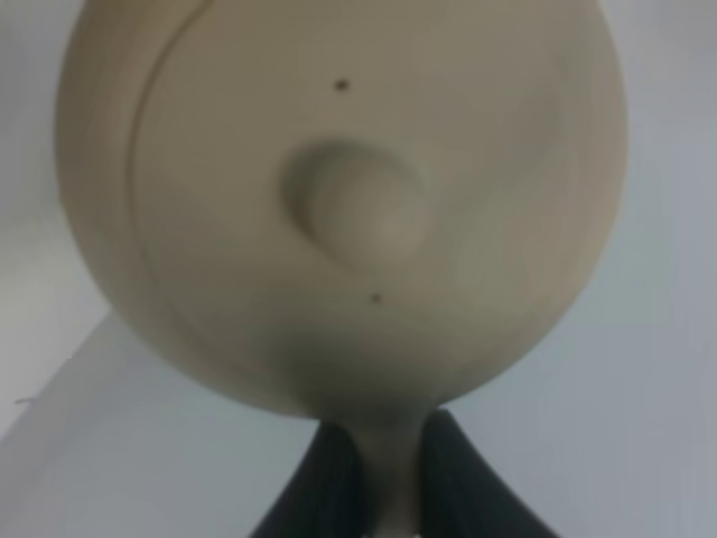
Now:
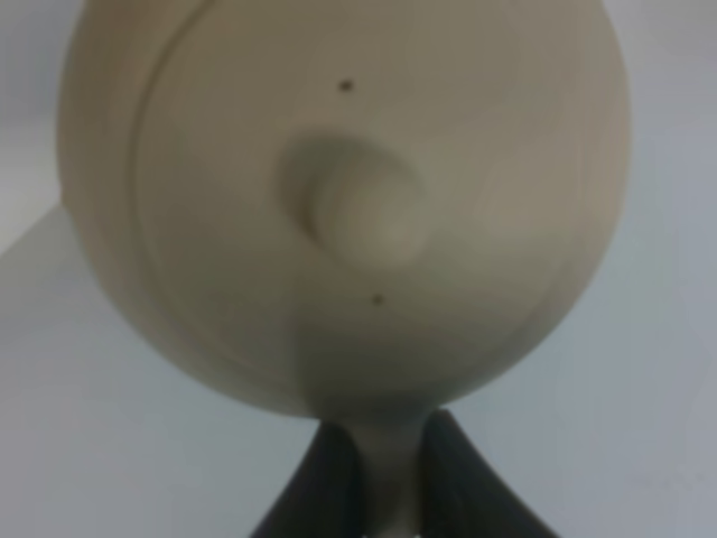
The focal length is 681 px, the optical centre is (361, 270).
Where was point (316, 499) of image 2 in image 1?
on the gripper
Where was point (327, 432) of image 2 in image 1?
on the gripper
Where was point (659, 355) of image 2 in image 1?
out of view
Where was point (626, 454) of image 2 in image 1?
out of view
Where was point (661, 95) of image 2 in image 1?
out of view
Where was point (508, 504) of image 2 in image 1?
on the gripper
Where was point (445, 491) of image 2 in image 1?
on the gripper
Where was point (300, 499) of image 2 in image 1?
on the gripper
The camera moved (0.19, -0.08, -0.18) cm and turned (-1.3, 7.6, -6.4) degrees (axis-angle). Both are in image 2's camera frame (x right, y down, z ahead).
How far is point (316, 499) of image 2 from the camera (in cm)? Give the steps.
In image 1: it moves with the camera, so can't triangulate
Estimated depth ≈ 8.8 cm
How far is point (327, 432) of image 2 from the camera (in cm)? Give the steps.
In image 1: it moves with the camera, so can't triangulate
Estimated depth ≈ 10.7 cm
